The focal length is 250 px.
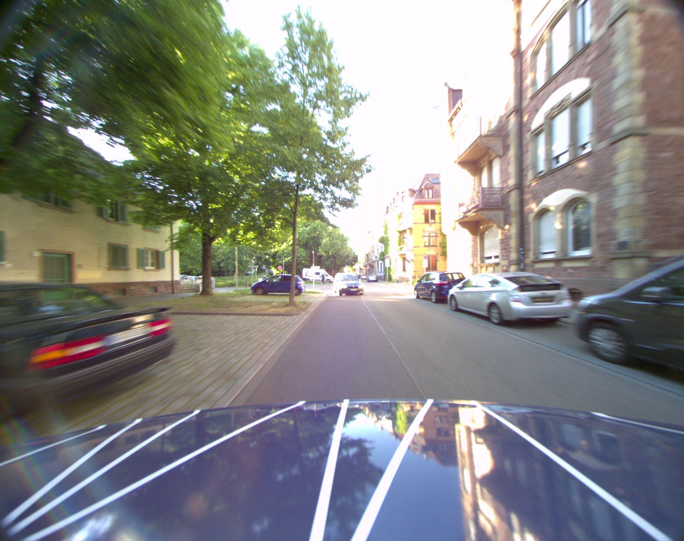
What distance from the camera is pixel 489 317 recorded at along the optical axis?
7235 mm

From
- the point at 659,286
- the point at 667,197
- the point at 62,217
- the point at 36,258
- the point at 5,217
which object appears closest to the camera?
the point at 659,286

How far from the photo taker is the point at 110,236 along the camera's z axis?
14648 millimetres

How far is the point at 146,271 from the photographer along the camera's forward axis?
55.9ft

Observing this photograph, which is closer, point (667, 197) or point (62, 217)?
point (667, 197)

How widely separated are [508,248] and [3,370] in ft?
47.4

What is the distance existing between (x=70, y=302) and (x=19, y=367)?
155 cm

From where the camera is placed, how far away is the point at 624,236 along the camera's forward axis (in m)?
6.96

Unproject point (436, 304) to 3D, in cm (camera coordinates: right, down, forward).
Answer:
(470, 167, 1208)

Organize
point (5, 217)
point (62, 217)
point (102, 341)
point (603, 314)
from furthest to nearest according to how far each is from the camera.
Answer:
point (62, 217), point (5, 217), point (603, 314), point (102, 341)

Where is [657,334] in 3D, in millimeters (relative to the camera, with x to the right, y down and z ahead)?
(4196, 843, 3184)

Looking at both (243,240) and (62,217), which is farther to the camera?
(243,240)

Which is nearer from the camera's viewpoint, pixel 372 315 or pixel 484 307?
pixel 484 307

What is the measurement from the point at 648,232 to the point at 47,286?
894 inches

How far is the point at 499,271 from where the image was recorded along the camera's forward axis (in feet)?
40.6

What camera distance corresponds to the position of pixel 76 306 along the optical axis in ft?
11.0

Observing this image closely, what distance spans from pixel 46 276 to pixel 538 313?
19305mm

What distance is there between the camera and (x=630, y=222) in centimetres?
684

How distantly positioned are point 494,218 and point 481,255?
2836mm

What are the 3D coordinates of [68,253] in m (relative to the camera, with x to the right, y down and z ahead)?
(-13.29, -0.82, 12.39)

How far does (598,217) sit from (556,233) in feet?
5.45

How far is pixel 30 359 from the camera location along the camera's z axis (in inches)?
85.7

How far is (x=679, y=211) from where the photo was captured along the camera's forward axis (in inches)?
268
